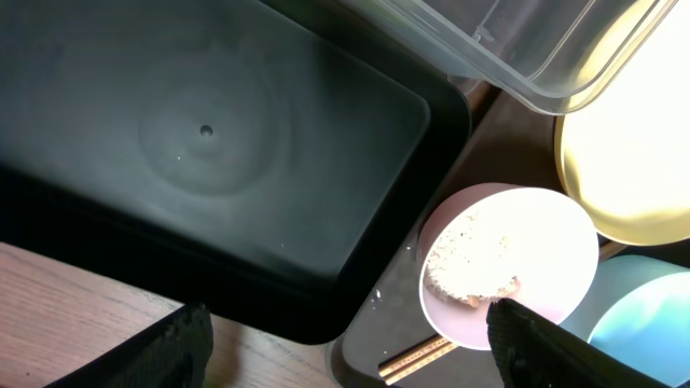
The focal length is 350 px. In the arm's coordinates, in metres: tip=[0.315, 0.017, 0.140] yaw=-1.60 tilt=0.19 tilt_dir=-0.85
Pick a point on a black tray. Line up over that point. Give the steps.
Black tray: pixel (229, 156)
Where the gripper would land: (316, 173)
Gap right in the picture ≈ -0.056 m
Gap up in the picture ≈ 0.012 m
Picture right, in the arm's axes = (cos(yaw), sin(yaw)) = (cos(-1.60), sin(-1.60)) = (-0.029, -1.000)
Picture up, in the arm's axes = (-sin(yaw), cos(yaw)) = (1.000, -0.029)
Move = gap right * picture right + gap up * picture up = -0.056 * (-0.029, -1.000) + 0.012 * (1.000, -0.029) = (0.014, 0.056) m
New position = tip + move = (0.315, 0.017) + (0.014, 0.056) = (0.329, 0.073) m
Length of the move = sqrt(0.014^2 + 0.056^2) = 0.058 m
Lined up to begin with (within 0.02 m)? 0.058 >= 0.02, so no
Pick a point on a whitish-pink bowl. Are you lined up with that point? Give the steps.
Whitish-pink bowl: pixel (552, 232)
Where the gripper would land: (316, 173)
Gap right in the picture ≈ 0.161 m
Gap up in the picture ≈ -0.039 m
Picture right, in the arm's axes = (cos(yaw), sin(yaw)) = (cos(-1.60), sin(-1.60)) = (-0.029, -1.000)
Picture up, in the arm's axes = (-sin(yaw), cos(yaw)) = (1.000, -0.029)
Move = gap right * picture right + gap up * picture up = 0.161 * (-0.029, -1.000) + (-0.039) * (1.000, -0.029) = (-0.044, -0.160) m
New position = tip + move = (0.315, 0.017) + (-0.044, -0.160) = (0.271, -0.143) m
Length of the move = sqrt((-0.044)^2 + (-0.160)^2) = 0.166 m
Lined up (within 0.02 m)? 0.166 >= 0.02, so no
